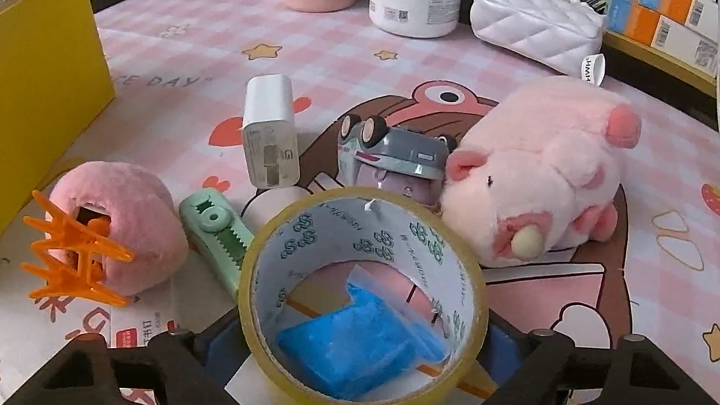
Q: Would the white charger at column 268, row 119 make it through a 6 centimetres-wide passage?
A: Yep
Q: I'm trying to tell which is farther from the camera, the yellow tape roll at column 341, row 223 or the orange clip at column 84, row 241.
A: The yellow tape roll
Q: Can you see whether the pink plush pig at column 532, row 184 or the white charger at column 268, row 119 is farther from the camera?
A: The white charger
